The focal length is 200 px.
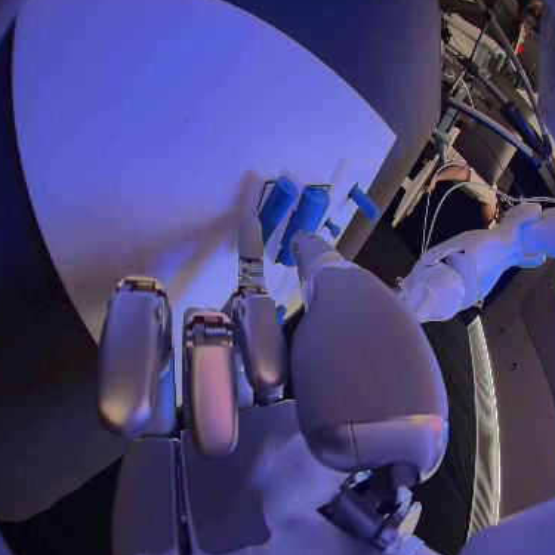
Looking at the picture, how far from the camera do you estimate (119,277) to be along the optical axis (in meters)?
0.087

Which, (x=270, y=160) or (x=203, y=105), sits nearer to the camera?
(x=203, y=105)

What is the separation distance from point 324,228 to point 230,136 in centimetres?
18.5

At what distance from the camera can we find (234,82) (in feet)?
0.240

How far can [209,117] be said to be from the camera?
0.252ft

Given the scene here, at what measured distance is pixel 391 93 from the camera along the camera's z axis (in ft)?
0.565

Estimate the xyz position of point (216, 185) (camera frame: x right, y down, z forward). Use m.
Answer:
(-0.034, -0.041, 0.105)

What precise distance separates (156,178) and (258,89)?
6.0 centimetres

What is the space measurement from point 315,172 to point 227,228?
91mm

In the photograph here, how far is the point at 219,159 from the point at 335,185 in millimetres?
143

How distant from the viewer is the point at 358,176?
244 millimetres

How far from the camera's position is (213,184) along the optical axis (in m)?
0.103

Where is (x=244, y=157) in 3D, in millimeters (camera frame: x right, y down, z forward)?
(-19, -55, 107)

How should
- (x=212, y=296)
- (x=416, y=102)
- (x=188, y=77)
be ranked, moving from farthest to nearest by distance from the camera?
(x=416, y=102) → (x=212, y=296) → (x=188, y=77)

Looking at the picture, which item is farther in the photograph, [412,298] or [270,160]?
[412,298]

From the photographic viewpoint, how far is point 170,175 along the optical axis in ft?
0.265

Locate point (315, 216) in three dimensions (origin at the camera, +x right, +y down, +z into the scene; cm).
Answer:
(2.8, -3.6, 14.4)

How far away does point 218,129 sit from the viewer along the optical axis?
0.084 metres

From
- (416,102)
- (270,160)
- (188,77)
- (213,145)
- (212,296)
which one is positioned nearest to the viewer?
(188,77)

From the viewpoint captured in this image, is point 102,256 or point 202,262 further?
point 202,262

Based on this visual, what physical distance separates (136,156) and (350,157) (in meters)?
0.199

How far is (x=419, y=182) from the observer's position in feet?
4.377

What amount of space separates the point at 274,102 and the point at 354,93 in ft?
0.289
